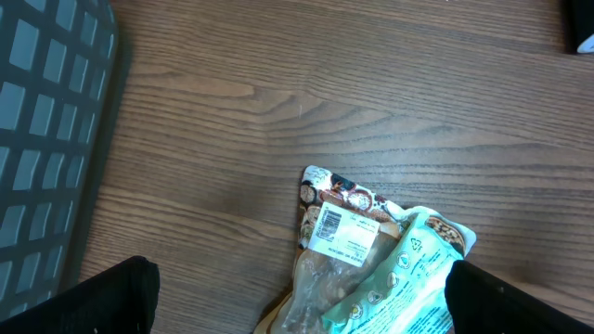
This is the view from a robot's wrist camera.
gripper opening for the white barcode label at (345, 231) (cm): 5
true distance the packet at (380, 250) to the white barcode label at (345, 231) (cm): 3
